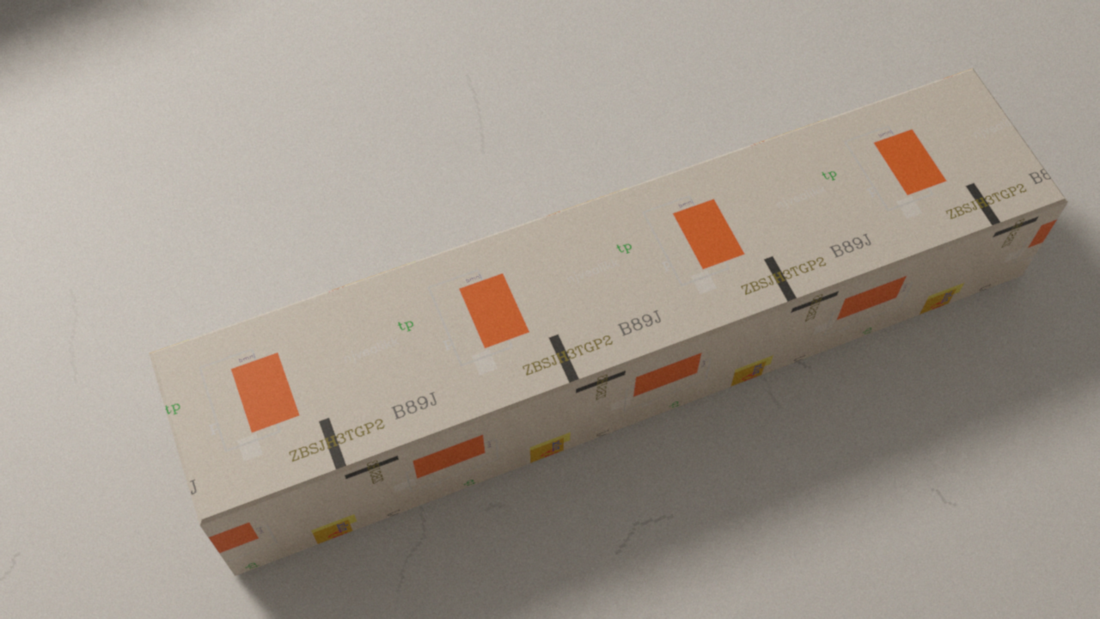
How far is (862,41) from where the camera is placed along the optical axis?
36.6 centimetres

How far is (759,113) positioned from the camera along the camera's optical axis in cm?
35.4

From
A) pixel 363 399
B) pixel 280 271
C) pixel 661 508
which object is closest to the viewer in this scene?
pixel 363 399

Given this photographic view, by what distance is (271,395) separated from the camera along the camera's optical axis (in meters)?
0.276

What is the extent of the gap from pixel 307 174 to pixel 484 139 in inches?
1.86

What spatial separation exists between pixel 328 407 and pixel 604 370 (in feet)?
0.191

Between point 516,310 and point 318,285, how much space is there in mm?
67

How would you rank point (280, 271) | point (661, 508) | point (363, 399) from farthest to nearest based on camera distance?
1. point (280, 271)
2. point (661, 508)
3. point (363, 399)

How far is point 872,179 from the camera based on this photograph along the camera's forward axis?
302 millimetres

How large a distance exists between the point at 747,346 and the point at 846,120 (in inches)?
2.35

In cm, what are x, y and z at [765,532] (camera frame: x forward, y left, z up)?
(29.8, -4.9, -5.0)

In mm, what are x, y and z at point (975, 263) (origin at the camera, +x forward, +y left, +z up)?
(309, -100, 11)

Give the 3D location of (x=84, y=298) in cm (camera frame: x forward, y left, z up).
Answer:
(32.7, 11.5, 0.3)

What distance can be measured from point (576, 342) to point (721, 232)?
4.3cm

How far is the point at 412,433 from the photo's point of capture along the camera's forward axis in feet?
0.891

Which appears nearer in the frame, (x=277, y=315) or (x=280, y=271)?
(x=277, y=315)

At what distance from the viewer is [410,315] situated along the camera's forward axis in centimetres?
28.5

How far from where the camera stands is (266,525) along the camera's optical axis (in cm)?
27.6

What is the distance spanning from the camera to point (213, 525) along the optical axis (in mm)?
266

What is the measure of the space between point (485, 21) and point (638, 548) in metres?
0.157

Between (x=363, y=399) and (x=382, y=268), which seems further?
(x=382, y=268)

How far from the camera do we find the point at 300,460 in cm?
26.9

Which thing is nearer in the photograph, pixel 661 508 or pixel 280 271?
pixel 661 508
